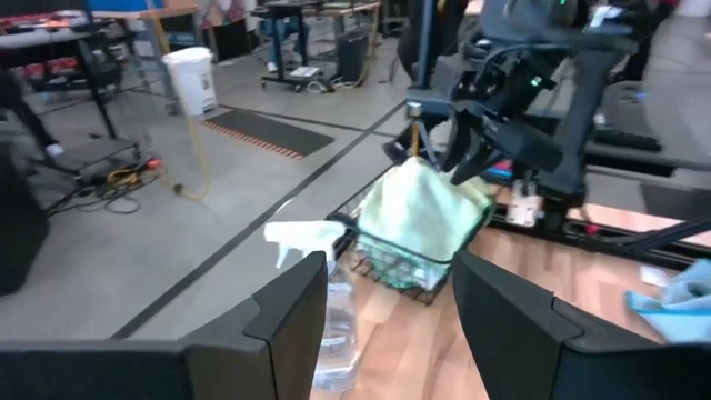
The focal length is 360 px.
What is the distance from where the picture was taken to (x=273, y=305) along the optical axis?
71 millimetres

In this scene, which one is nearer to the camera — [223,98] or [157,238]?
[157,238]

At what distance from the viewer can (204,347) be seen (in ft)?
0.128

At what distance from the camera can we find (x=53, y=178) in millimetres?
2695

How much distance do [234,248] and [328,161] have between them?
1147 mm

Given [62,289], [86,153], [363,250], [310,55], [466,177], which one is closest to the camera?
[466,177]

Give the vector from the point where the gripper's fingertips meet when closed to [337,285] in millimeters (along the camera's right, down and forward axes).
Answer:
(-35, 74, 301)

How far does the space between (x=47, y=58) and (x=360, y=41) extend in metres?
3.302

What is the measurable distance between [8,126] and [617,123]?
12.506ft

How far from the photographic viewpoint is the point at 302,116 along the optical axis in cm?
376.7

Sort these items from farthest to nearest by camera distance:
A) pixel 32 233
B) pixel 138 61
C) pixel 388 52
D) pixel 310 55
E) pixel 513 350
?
pixel 388 52
pixel 310 55
pixel 138 61
pixel 32 233
pixel 513 350

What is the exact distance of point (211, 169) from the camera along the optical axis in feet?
9.335

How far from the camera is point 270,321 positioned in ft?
0.211

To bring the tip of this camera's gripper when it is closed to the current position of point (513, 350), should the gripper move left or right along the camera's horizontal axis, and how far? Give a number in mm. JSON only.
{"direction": "right", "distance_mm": 21}

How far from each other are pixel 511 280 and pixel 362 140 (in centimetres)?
320.2

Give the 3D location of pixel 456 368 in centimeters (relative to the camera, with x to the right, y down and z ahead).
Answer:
(13.7, 23.2, 50.4)

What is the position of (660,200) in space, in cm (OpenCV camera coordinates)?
(196.7, -1.9, 231.9)

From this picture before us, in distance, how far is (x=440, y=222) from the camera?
0.596m

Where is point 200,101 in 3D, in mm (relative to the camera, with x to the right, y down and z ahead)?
(-1680, -1081, 3804)

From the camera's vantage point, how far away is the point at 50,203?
241.1cm

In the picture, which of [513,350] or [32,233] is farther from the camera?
[32,233]

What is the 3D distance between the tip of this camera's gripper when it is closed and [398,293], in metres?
0.534

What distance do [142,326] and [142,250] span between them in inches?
23.09

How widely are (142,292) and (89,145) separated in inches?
73.24

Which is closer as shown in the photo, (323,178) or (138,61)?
(323,178)

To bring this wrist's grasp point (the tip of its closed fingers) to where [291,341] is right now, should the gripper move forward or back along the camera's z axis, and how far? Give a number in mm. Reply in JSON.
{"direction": "back", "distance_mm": 41}

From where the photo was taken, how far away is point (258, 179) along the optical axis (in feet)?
8.844
